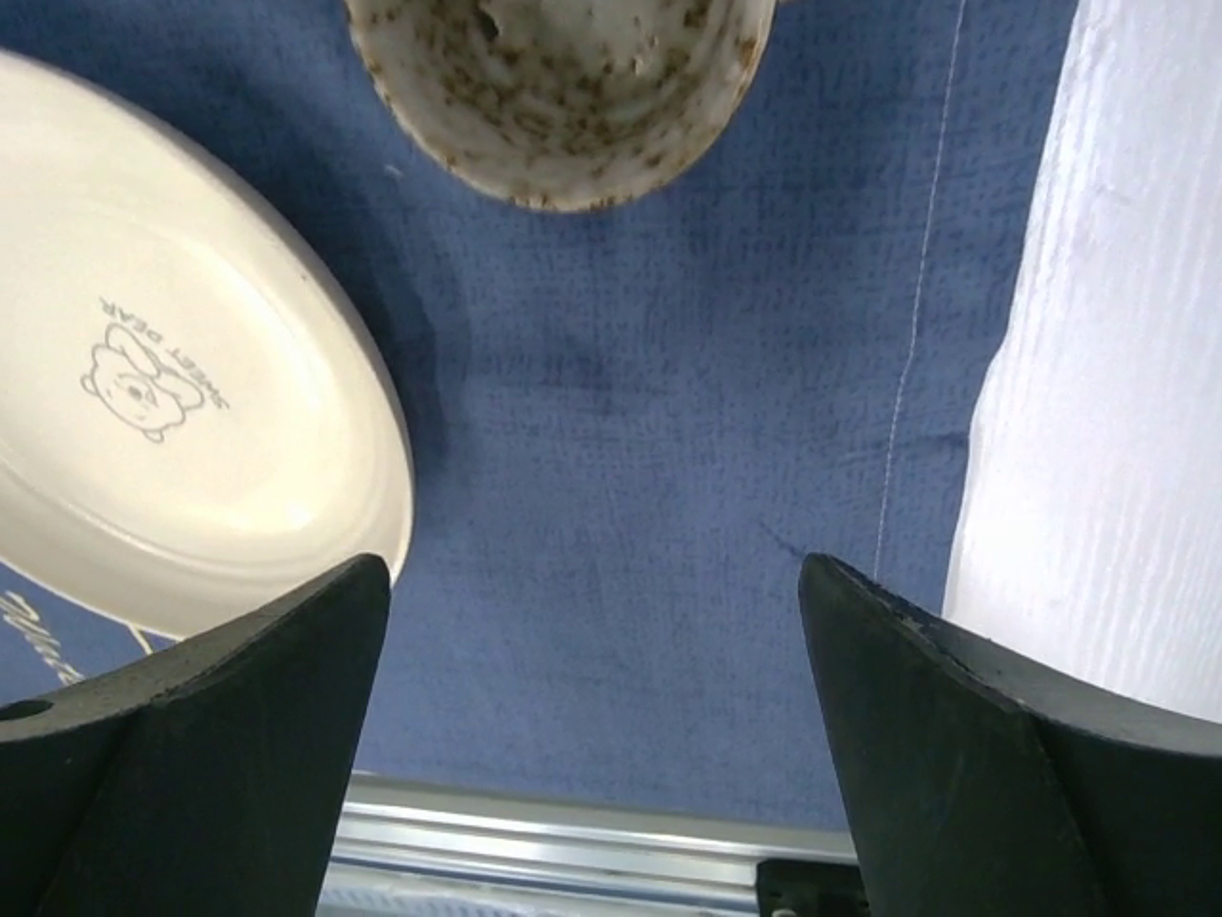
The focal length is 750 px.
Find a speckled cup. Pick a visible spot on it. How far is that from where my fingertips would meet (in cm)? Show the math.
Where the fingertips would meet: pixel (592, 566), depth ≈ 14.9 cm
Speckled cup: pixel (556, 96), depth ≈ 16.0 cm
Forward = object depth - fingertip depth = 16.0 - 14.9 = 1.1 cm
Right of the fingertips ≈ -0.8 cm
Down from the fingertips ≈ -9.9 cm
Distance = √(forward² + right² + down²) = √(1.1² + (-0.8)² + (-9.9)²) = 10.0 cm
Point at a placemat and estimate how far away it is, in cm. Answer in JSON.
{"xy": [650, 440], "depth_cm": 20.9}
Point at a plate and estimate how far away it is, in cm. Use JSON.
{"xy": [170, 440], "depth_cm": 24.8}
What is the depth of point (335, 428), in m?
0.231
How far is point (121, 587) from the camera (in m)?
0.278
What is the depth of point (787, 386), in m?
0.188
